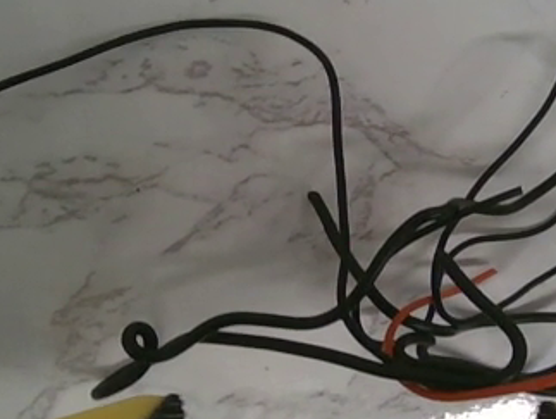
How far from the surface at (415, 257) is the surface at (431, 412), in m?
0.041 m

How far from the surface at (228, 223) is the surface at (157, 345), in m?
0.031 m

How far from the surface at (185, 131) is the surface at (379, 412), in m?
0.083 m

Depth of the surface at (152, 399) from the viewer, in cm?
8.9 cm

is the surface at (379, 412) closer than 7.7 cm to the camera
No

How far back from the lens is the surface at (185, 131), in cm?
15.4 cm

